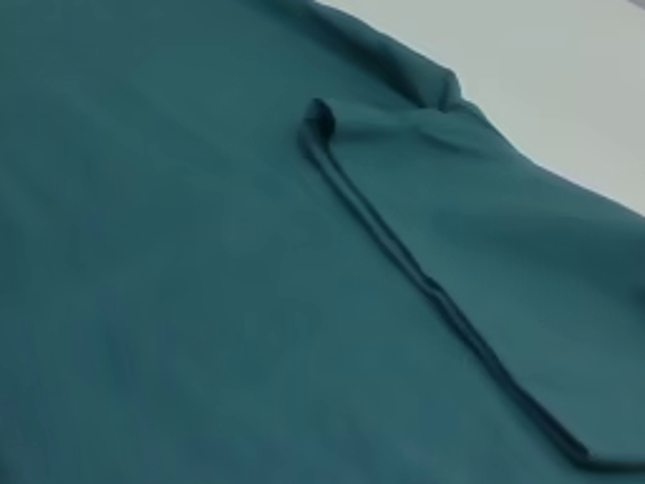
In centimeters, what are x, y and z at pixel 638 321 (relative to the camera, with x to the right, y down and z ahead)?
(10.3, 2.5, 52.3)

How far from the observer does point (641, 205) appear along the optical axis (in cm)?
64.4

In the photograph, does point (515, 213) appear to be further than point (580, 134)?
No

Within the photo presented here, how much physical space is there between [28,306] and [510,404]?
0.466 ft

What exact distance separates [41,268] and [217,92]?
17.1 centimetres

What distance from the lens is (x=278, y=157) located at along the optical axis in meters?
0.532

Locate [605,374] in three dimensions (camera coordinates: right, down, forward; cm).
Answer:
(8.4, 3.9, 48.1)

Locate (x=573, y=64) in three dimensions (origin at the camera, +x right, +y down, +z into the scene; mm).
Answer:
(127, -91, 795)

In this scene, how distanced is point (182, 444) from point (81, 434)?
0.026 meters

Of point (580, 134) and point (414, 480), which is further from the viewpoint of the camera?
point (580, 134)

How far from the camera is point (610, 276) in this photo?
1.783 feet

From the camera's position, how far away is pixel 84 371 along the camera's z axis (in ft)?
1.226

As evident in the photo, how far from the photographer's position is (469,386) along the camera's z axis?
445 mm

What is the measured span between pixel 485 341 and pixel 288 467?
0.366 ft

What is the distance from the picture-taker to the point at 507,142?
61.1 cm

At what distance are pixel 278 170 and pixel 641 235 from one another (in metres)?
0.135

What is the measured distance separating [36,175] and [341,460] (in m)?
0.132

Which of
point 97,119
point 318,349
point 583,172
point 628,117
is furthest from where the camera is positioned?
point 628,117

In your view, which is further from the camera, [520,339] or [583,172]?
[583,172]

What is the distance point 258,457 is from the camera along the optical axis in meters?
0.372

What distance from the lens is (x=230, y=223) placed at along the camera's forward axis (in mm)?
474

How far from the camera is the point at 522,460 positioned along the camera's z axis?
422 mm

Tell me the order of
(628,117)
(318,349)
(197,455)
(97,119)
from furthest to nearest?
(628,117), (97,119), (318,349), (197,455)
